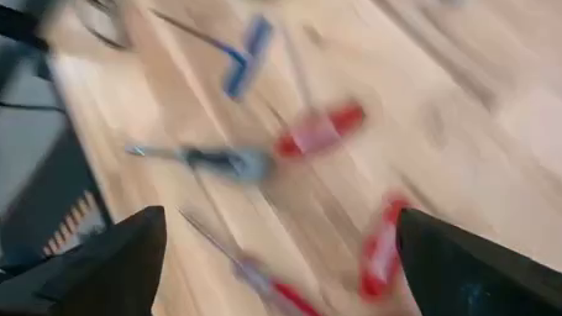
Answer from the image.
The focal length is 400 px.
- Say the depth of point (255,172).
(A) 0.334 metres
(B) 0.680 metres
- (A)
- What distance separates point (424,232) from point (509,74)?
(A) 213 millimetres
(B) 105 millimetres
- (A)
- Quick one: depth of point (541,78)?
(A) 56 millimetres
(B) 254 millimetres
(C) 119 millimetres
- (B)
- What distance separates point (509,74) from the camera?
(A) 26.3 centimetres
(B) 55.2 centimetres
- (A)
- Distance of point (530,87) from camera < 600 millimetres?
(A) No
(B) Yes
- (B)
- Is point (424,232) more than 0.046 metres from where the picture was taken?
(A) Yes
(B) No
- (A)
